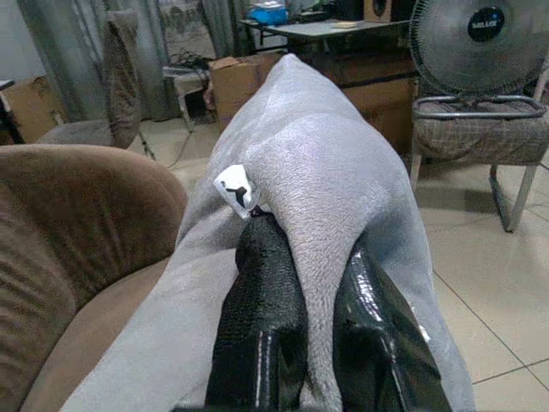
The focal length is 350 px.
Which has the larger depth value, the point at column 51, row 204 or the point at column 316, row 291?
point at column 51, row 204
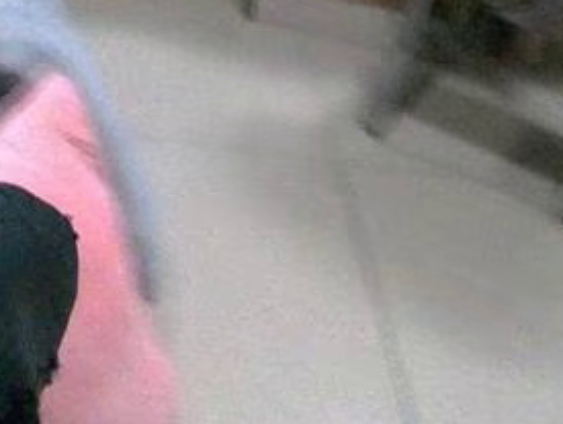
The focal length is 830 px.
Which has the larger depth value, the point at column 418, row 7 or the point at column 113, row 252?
point at column 418, row 7
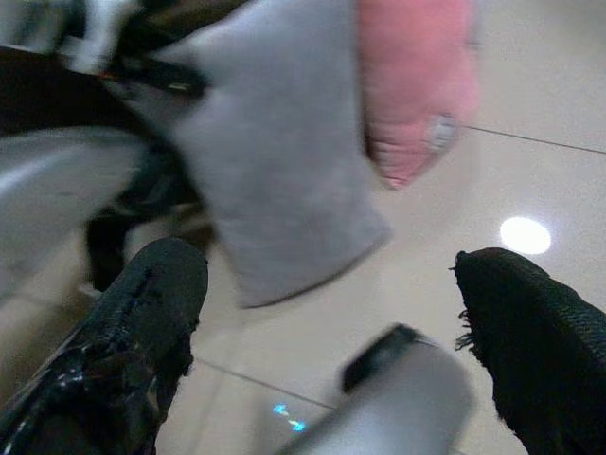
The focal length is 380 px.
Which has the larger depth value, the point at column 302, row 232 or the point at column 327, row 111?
point at column 302, row 232
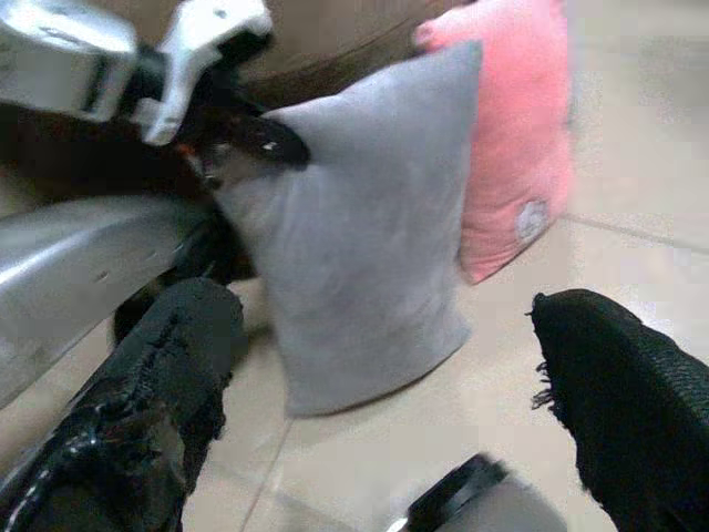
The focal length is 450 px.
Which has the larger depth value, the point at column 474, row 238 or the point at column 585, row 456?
point at column 474, row 238
